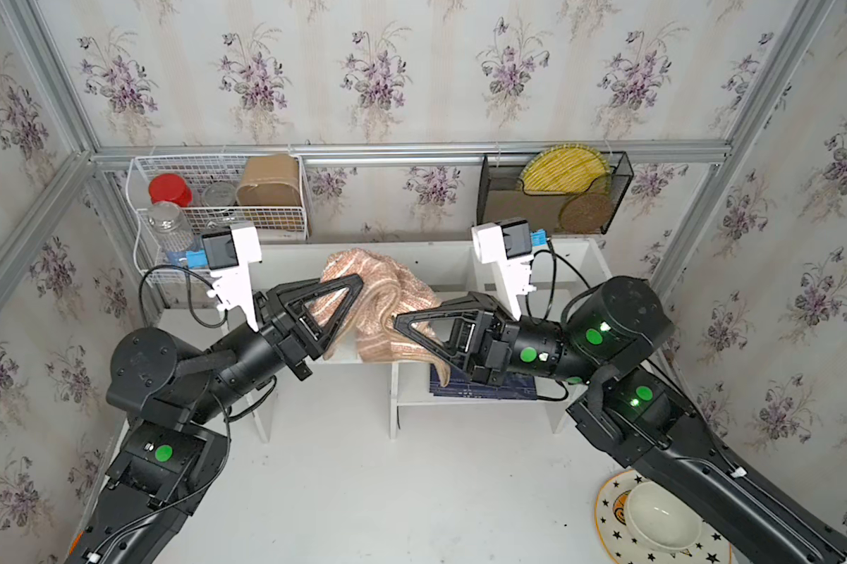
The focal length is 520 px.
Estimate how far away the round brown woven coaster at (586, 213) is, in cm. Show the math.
Real size ≈ 10.6 cm
Opposite edges: (558, 213), (614, 213)
Apparent size = 614 - 558 = 56 px
Depth = focal length * real size / apparent size = 520 * 10.6 / 56 = 98.4 cm
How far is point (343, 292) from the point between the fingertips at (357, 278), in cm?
2.1
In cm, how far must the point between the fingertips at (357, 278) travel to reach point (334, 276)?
2.4
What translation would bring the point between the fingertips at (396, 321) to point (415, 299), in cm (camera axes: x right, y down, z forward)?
1.8, -2.1, -0.1
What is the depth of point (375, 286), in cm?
46.7
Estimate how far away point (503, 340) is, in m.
0.449
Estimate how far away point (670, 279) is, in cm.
120.2
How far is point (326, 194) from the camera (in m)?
1.065
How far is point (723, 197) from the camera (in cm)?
102.6
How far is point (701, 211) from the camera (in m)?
1.060
